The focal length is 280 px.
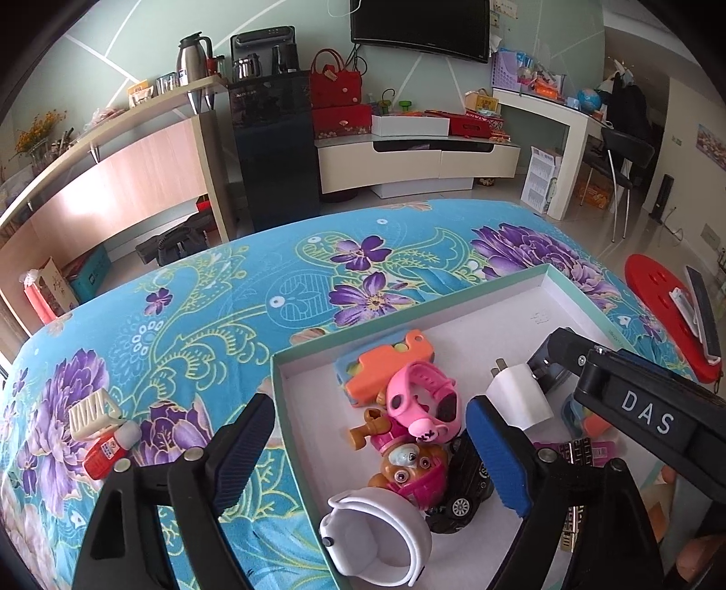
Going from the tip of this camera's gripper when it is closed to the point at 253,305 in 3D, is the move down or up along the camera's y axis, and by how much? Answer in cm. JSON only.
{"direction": "up", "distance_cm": 4.9}

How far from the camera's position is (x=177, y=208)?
44.65 inches

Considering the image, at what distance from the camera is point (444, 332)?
23.0 centimetres

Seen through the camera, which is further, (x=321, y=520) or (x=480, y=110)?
(x=480, y=110)

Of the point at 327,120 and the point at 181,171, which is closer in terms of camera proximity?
the point at 181,171

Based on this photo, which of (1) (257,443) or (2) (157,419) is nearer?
(1) (257,443)

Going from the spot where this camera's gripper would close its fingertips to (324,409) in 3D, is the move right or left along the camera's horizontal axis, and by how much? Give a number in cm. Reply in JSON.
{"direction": "left", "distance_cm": 3.1}

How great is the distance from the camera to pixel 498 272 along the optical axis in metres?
0.286

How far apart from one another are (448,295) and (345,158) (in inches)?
44.66

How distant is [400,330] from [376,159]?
1203mm

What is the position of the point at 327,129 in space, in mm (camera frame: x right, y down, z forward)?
(-196, -924, 1110)

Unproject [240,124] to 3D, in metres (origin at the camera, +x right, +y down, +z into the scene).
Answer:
(-0.488, -0.748, 0.790)

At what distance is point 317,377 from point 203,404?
100 mm

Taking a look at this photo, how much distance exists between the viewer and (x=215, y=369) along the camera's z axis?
0.212 m

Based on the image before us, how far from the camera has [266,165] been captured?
3.170 ft

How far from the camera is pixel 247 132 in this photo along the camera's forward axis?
0.828m

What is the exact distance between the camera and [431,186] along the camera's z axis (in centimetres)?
142.1

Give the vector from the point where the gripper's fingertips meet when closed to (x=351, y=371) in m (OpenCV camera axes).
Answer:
(-0.011, 0.001, 0.061)

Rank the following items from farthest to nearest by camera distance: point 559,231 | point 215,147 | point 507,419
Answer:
point 215,147
point 559,231
point 507,419

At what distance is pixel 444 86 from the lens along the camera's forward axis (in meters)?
1.256

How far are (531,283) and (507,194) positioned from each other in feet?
5.600

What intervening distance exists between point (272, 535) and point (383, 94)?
1.762 metres

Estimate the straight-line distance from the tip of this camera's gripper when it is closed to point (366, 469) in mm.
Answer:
66

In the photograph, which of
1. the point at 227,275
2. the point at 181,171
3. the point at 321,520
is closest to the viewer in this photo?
the point at 321,520

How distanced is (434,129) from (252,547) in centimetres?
161.3

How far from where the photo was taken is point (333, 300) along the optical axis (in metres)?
0.261

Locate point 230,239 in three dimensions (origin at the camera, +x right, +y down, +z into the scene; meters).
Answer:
(-0.502, -0.294, 0.899)
